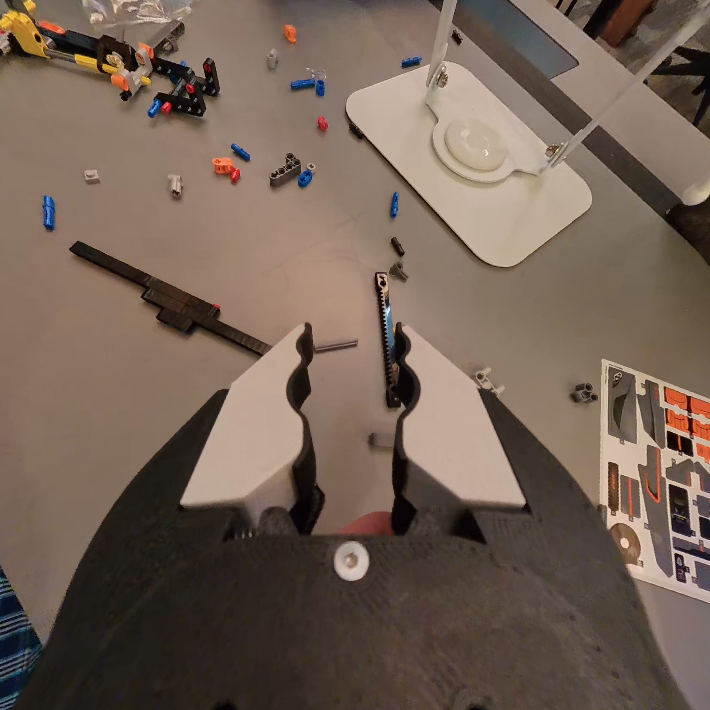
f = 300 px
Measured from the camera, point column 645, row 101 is 0.377 m away.
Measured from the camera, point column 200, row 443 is 0.074 m away.
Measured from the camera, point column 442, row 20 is 0.234 m away.
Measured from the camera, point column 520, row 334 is 0.239 m away.
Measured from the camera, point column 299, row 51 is 0.299 m away.
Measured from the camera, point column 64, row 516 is 0.157 m away.
